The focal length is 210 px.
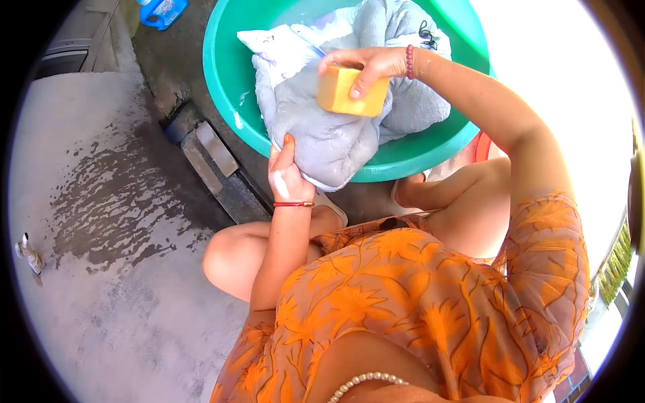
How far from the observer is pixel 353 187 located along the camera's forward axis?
2.304 feet

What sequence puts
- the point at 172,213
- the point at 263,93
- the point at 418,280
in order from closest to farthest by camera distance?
the point at 418,280 < the point at 263,93 < the point at 172,213

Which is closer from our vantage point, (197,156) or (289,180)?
(289,180)

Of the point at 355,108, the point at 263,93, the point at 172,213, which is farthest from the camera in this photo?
the point at 172,213

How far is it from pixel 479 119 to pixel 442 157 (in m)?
0.227

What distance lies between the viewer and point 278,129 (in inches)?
12.69

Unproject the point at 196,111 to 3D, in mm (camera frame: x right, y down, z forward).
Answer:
(-526, -369, 653)

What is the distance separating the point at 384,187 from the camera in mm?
696

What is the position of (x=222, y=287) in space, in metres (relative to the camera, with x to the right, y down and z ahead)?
(-0.210, 0.168, 0.349)

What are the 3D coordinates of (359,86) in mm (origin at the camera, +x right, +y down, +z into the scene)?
(46, -170, 265)

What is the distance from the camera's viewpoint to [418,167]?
1.426 ft

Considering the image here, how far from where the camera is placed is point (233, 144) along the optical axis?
0.683 metres

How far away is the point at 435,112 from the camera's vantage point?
0.381 meters

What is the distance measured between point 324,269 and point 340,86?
0.839ft

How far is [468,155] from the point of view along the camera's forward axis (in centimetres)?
61.3

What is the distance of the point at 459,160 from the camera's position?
0.626 meters

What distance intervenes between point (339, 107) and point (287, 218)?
0.189 m

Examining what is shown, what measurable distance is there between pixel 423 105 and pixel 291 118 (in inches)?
11.44

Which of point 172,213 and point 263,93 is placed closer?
point 263,93

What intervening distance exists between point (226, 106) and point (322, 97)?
247 mm

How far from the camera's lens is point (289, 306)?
0.220 m

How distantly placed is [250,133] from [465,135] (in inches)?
19.76

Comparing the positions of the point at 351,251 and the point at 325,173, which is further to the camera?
the point at 325,173
